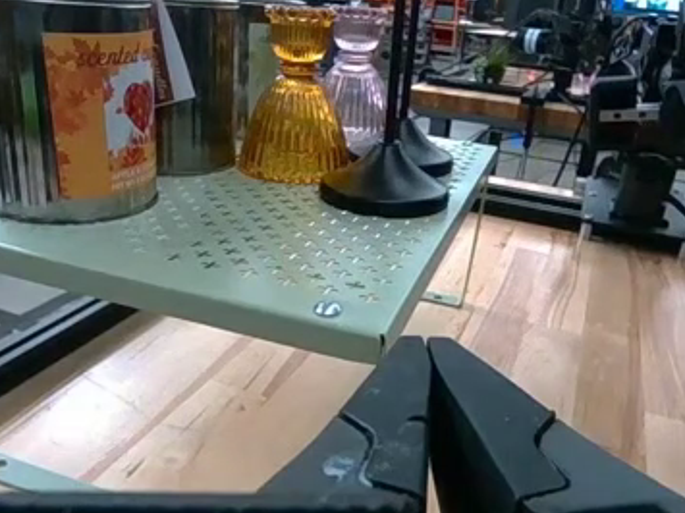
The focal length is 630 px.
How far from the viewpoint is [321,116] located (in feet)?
1.129

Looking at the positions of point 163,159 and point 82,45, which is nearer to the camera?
point 82,45

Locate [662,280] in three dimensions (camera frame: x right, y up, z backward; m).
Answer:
(0.311, -0.023, -0.590)

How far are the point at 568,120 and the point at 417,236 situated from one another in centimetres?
130.1

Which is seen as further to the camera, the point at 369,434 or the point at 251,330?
the point at 251,330

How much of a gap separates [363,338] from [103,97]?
15.0cm

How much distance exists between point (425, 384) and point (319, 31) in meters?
0.291

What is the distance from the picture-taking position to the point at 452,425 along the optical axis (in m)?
0.081

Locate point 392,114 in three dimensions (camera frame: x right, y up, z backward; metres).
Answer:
(0.026, 0.073, -0.322)

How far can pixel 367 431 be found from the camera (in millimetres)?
71

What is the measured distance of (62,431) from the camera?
13.60 inches

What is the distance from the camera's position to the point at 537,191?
0.748m

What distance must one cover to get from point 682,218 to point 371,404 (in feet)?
2.309

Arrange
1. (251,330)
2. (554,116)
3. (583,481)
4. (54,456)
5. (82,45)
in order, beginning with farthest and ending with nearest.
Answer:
(554,116)
(54,456)
(82,45)
(251,330)
(583,481)

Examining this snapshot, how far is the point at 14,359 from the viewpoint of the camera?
386 millimetres

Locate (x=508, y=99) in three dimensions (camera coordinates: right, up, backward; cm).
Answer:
(41.0, 38.6, -152.6)

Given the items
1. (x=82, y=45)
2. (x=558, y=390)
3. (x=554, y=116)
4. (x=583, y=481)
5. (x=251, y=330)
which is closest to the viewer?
(x=583, y=481)

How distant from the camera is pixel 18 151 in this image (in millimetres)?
256

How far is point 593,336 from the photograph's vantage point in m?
0.482

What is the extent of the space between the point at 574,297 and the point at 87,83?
0.432 m

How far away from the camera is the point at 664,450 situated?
36.2cm

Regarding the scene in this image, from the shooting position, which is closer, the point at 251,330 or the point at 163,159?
the point at 251,330

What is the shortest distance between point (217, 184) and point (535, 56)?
4.292ft
